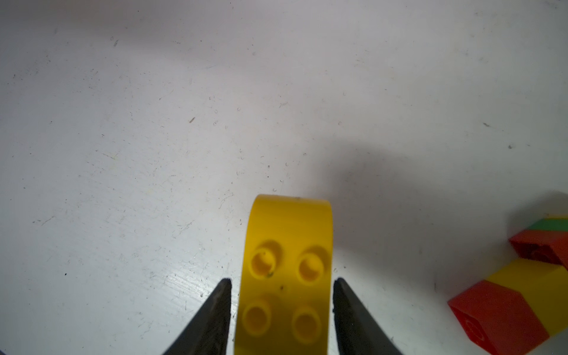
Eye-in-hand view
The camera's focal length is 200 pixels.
Find the gripper displacement, left-right and up-down in the camera view, that aligns it with the yellow brick at column 286, row 246.
Answer:
right 0.1cm, up 3.5cm
